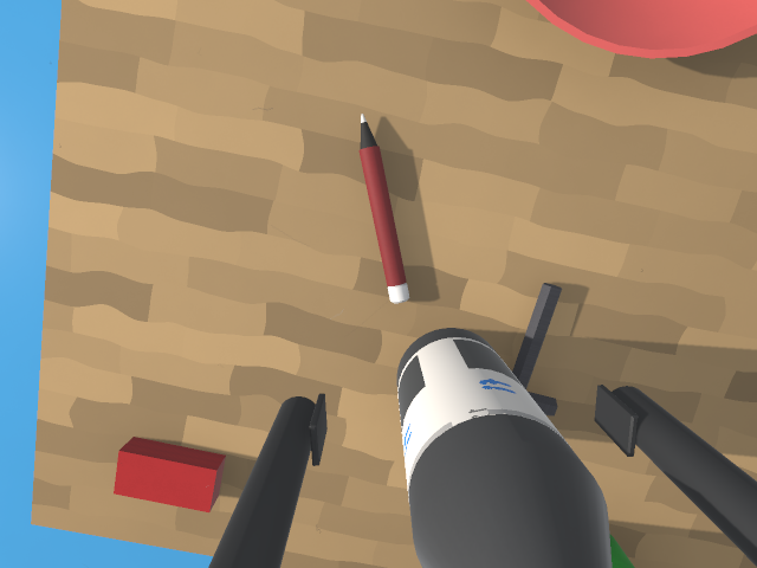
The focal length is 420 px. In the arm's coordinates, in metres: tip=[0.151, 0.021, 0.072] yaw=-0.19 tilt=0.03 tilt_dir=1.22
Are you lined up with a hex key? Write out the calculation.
Hex key: at (536, 343)
Spot straight below the gripper: (417, 300)
Gap right in the picture ≈ 0.056 m
Gap up in the picture ≈ -0.021 m
Picture right, in the arm's axes = (cos(yaw), sin(yaw)) = (cos(-0.19), sin(-0.19)) = (0.982, -0.189)
Picture up, in the arm's axes = (-sin(yaw), cos(yaw)) = (0.189, 0.982)
Move = gap right · picture right + gap up · picture up = 0.056 · (0.982, -0.189) + (-0.021) · (0.189, 0.982) = (0.051, -0.031) m
Goal = tip + move = (0.151, 0.021) + (0.051, -0.031) = (0.202, -0.010) m
Distance to move = √(0.051² + (-0.031)²) = 0.060 m
Lined up (within 0.02 m)? 0.060 ≥ 0.02, so no
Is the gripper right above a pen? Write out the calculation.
Pen: at (382, 214)
Spot straight below the gripper: (417, 300)
Gap right in the picture ≈ -0.015 m
Gap up in the picture ≈ 0.042 m
Picture right, in the arm's axes = (cos(yaw), sin(yaw)) = (cos(-0.19), sin(-0.19)) = (0.982, -0.189)
Picture up, in the arm's axes = (-sin(yaw), cos(yaw)) = (0.189, 0.982)
Move = gap right · picture right + gap up · picture up = -0.015 · (0.982, -0.189) + 0.042 · (0.189, 0.982) = (-0.007, 0.044) m
Goal = tip + move = (0.151, 0.021) + (-0.007, 0.044) = (0.144, 0.065) m
Distance to move = √((-0.007)² + 0.044²) = 0.045 m
Lined up (within 0.02 m)? 0.045 ≥ 0.02, so no
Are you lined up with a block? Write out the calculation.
Block: at (169, 473)
Spot straight below the gripper: (417, 300)
Gap right in the picture ≈ -0.125 m
Gap up in the picture ≈ -0.081 m
Picture right, in the arm's axes = (cos(yaw), sin(yaw)) = (cos(-0.19), sin(-0.19)) = (0.982, -0.189)
Picture up, in the arm's axes = (-sin(yaw), cos(yaw)) = (0.189, 0.982)
Move = gap right · picture right + gap up · picture up = -0.125 · (0.982, -0.189) + (-0.081) · (0.189, 0.982) = (-0.138, -0.056) m
Goal = tip + move = (0.151, 0.021) + (-0.138, -0.056) = (0.013, -0.035) m
Distance to move = √((-0.138)² + (-0.056)²) = 0.149 m
Lined up (within 0.02 m)? 0.149 ≥ 0.02, so no
